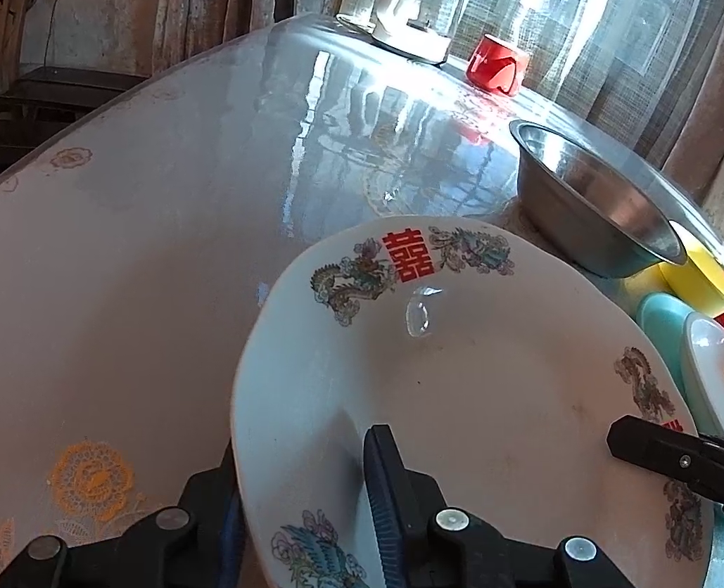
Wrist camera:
If you measured from the camera, would the spot at (547,208) or the white dragon plate at pixel (461,366) be closer? Tell me briefly.
Answer:
Looks like the white dragon plate at pixel (461,366).
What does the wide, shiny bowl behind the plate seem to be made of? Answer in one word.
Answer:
Metal
What is the distance between the camera and the table at pixel (68,268)? Tell me briefly.
Answer:
15.5 cm, roughly.
From the camera, how far is the spot at (143,410)? Tell me briefly.
Answer:
12.6 cm or so.
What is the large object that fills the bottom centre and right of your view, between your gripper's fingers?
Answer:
It is a large plate decorated with dragons and red Chinese characters.
So how far is the white dragon plate at pixel (461,366) from the table at pixel (68,268)? Tell me briefly.
Answer:
I'd say 17.2 cm.
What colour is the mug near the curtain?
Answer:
The mug near the curtain is red.
